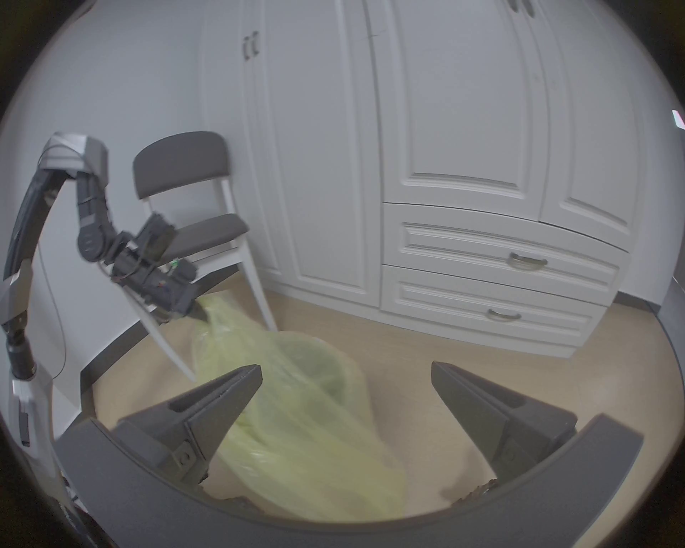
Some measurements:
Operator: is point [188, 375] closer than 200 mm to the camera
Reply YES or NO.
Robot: NO
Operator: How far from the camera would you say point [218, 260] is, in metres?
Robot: I'd estimate 0.409 m.
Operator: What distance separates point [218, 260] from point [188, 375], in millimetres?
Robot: approx 416 mm
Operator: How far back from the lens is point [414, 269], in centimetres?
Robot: Approximately 51.0 cm.
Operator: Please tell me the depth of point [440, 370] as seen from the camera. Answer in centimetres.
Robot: 8.3 cm from the camera.
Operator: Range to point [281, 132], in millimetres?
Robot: It's 462 mm away.
